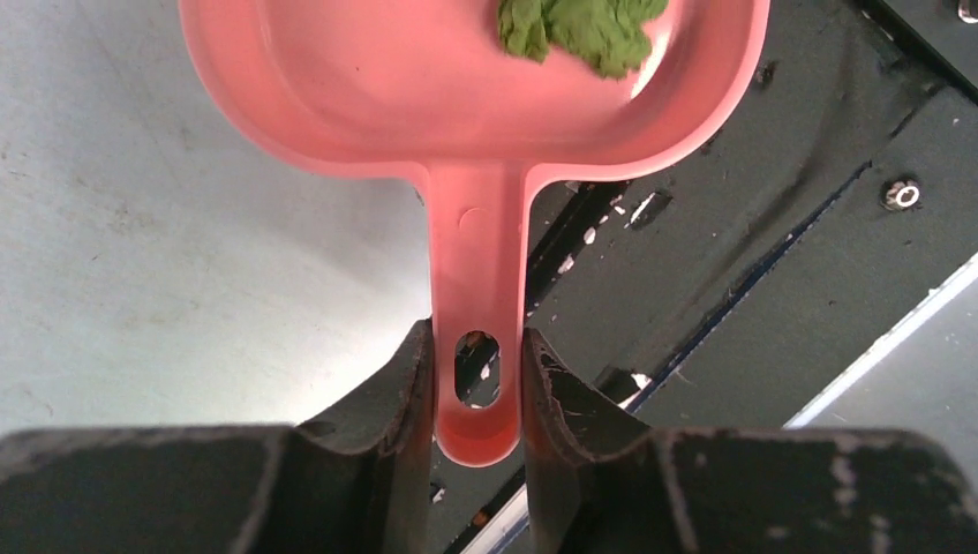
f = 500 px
breadth of the dustpan handle (centimeters) = 2.4
farther object (the salmon-pink dustpan | the dustpan handle) = salmon-pink dustpan
the dustpan handle actual length (centimeters) = 7.7
